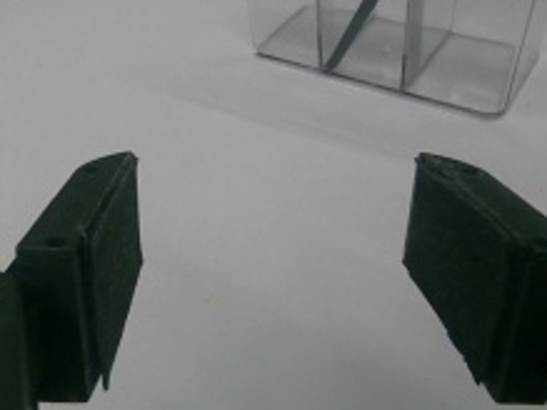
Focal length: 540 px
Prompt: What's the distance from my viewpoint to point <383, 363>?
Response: 16.6 cm.

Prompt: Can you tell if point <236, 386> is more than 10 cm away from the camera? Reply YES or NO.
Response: YES.

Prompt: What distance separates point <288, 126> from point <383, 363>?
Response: 11.5 cm.

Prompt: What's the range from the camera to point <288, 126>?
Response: 24.3 cm.

